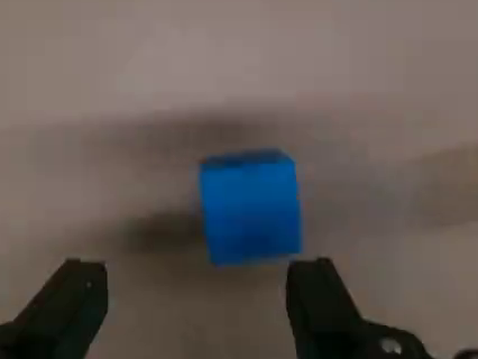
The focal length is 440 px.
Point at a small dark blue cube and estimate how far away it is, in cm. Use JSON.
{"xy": [248, 189], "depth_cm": 21.9}
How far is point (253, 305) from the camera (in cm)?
27.4
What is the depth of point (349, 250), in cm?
27.5
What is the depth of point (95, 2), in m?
0.257
